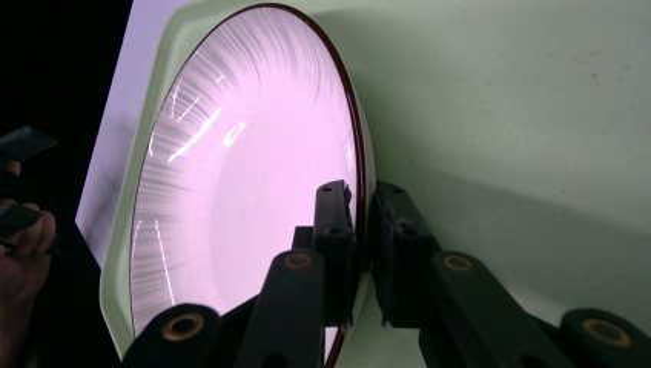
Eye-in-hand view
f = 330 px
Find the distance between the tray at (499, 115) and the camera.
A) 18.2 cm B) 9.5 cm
B) 9.5 cm
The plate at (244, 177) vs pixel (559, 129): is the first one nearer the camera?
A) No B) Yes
A) No
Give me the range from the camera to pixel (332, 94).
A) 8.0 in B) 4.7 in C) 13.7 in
B) 4.7 in
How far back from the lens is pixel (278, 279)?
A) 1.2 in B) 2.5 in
B) 2.5 in
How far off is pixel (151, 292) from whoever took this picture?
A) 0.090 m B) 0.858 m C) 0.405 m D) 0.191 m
D) 0.191 m
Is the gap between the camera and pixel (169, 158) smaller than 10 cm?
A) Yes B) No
B) No
